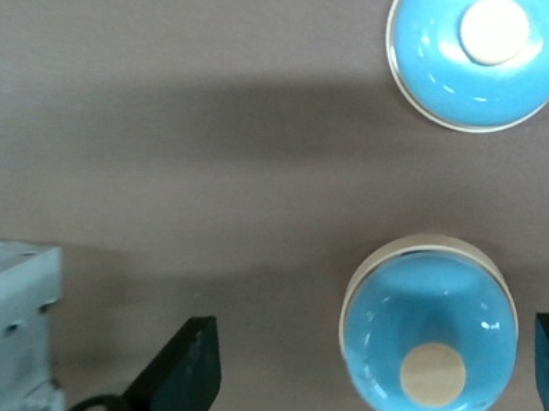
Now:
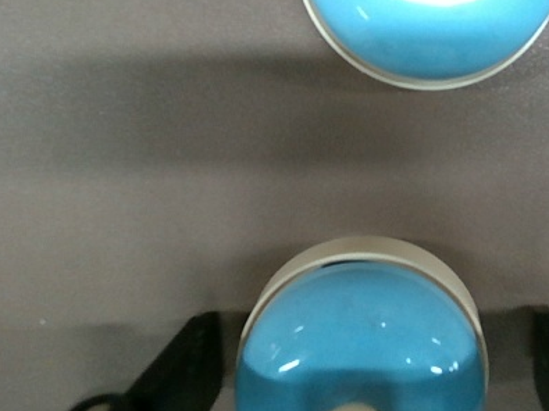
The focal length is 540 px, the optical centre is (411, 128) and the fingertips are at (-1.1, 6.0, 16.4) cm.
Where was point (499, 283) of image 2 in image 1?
[524, 269]
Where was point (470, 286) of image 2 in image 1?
[503, 271]
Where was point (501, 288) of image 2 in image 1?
[525, 272]
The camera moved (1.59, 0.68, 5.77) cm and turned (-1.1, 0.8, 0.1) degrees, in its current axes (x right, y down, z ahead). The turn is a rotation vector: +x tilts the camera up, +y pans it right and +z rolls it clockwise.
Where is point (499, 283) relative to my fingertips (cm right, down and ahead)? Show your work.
Same point in image 1: (524, 269)
Lens distortion: small
With the camera's turn undone = (524, 269) rotated by (1.1, -0.8, -0.1) degrees = (516, 257)
Disparity in y = 257 − 283 = -26 px
Pixels from centre = 257 − 128 = 129 px
Depth = (focal length × move down − pixels from centre × move ahead) ÷ disparity = (540 × 0.68 − 129 × 5.77) ÷ (-26) = (367.2 − 744.33) ÷ (-26) = -377.13 ÷ (-26) = 14.5 cm
Right of the camera = (x − centre x) × depth ÷ focal length = (499 − 411) × 14.5 ÷ 540 = 2.4 cm
Down from the camera = (y − centre y) × depth ÷ focal length = (283 − 128) × 14.5 ÷ 540 = 4.2 cm
Offset = (right, down, depth) − fingertips = (2.4, 4.2, 14.5) − (-1.1, 6.0, 16.4) = (3.5, -1.8, -1.9) cm
If I closed now, would that point be between the fingertips? no
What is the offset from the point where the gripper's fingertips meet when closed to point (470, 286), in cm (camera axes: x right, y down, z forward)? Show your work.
Same point in image 1: (503, 271)
Lens distortion: small
With the camera's turn undone = (503, 271) rotated by (1.1, -0.8, -0.1) degrees = (495, 259)
Disparity in y = 259 − 286 = -27 px
Pixels from centre = 259 − 128 = 131 px
Depth = (focal length × move down − pixels from centre × move ahead) ÷ disparity = (540 × 0.68 − 131 × 5.77) ÷ (-27) = (367.2 − 755.87) ÷ (-27) = -388.67 ÷ (-27) = 14.4 cm
Right of the camera = (x − centre x) × depth ÷ focal length = (470 − 411) × 14.4 ÷ 540 = 1.6 cm
Down from the camera = (y − centre y) × depth ÷ focal length = (286 − 128) × 14.4 ÷ 540 = 4.2 cm
Offset = (right, down, depth) − fingertips = (1.6, 4.2, 14.4) − (-1.1, 6.0, 16.4) = (2.7, -1.8, -2.0) cm
If I closed now, would that point be between the fingertips? no
